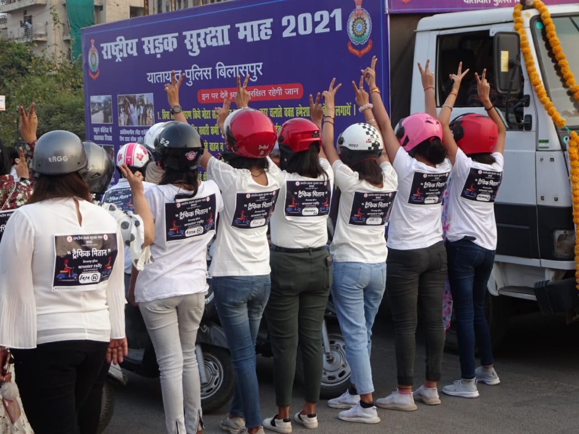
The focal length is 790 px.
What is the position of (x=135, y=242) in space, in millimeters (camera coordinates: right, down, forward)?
(-707, 115, 3611)

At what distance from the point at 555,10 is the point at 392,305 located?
272 cm

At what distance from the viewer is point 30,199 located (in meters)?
3.19

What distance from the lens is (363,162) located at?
4.87 metres

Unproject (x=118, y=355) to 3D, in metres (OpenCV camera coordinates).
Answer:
(-0.75, 0.60, 3.43)

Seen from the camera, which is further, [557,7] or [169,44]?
[169,44]

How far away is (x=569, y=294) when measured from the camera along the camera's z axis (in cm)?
569

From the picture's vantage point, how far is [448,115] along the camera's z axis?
18.2 ft

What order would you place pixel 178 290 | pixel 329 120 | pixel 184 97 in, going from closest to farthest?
pixel 178 290, pixel 329 120, pixel 184 97

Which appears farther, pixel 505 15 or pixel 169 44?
pixel 169 44

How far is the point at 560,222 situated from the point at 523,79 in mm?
1119

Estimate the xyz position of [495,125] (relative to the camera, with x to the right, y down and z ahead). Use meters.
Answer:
(1.45, -0.64, 5.54)

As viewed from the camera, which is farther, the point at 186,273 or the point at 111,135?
the point at 111,135

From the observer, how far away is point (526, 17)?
599 centimetres

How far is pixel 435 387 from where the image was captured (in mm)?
5426

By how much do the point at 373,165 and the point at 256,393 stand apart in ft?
5.09

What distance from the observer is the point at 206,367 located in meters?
5.11

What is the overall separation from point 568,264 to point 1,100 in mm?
12805

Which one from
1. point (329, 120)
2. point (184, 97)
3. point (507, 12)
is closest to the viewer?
point (329, 120)

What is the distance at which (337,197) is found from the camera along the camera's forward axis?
5.11 m

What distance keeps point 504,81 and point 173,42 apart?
427cm

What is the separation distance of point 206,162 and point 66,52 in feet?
187

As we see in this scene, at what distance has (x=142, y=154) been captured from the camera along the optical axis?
5305 millimetres
